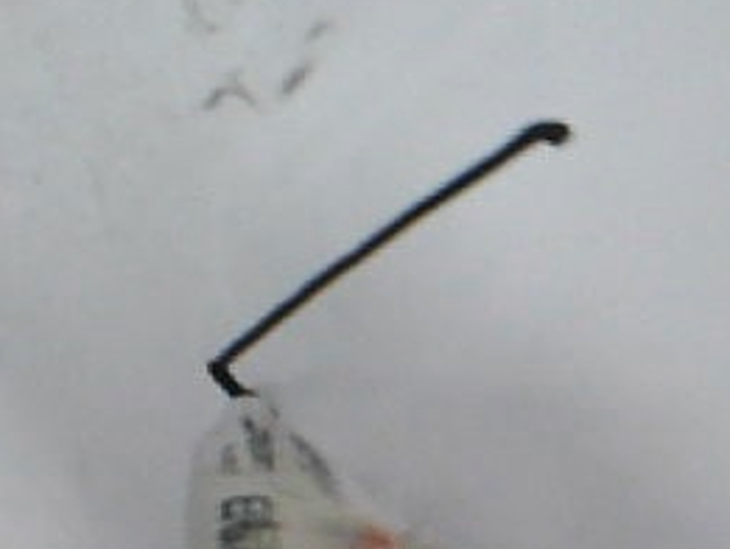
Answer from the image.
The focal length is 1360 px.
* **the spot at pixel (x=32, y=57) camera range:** 21.6 centimeters
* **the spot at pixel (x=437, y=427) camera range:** 18.0 centimeters
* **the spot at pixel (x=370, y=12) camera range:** 18.6 centimeters
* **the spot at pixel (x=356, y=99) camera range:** 18.7 centimeters
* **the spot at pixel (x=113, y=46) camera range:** 20.8 centimeters
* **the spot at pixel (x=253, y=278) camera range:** 19.4 centimeters
